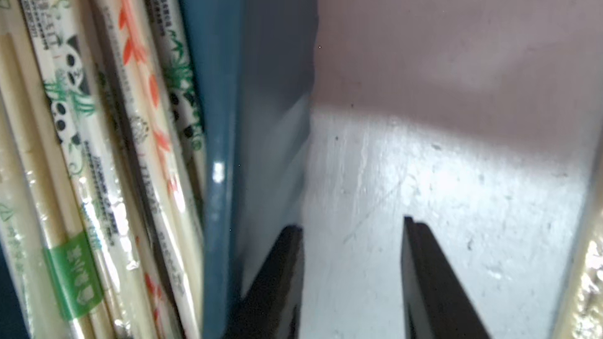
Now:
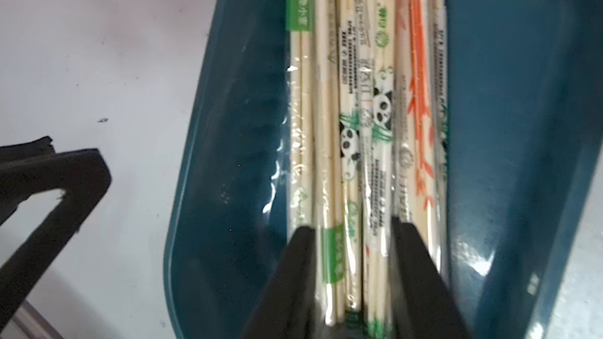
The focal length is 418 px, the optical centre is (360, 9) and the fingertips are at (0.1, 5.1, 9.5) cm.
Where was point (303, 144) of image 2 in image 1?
out of view
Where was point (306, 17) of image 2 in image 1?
out of view
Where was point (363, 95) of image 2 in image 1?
[54, 48]
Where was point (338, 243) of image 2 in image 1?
[77, 262]
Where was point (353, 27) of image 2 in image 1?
out of view
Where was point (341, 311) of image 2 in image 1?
out of view
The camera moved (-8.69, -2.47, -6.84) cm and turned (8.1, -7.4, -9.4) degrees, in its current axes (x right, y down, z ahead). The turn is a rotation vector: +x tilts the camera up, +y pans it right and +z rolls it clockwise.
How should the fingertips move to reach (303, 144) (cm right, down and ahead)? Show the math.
In image 1: out of view, so can't triangulate
Estimated depth ≈ 23.0 cm
Right of the camera ≈ -3.1 cm
Down from the camera ≈ 6.9 cm
From the fingertips = (right, down, depth) - fingertips = (-3.1, 6.9, 23.0) - (0.1, 5.1, 9.5) = (-3.2, 1.8, 13.5) cm
Between the fingers? no
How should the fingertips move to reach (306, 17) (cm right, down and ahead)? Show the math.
In image 1: out of view, so can't triangulate
Estimated depth ≈ 22.5 cm
Right of the camera = (x - centre x) × depth / focal length = (306 - 360) × 22.5 / 418 = -2.9 cm
Down from the camera = (y - centre y) × depth / focal length = (17 - 9) × 22.5 / 418 = 0.4 cm
From the fingertips = (right, down, depth) - fingertips = (-2.9, 0.4, 22.5) - (0.1, 5.1, 9.5) = (-3.0, -4.7, 13.0) cm
Between the fingers? no
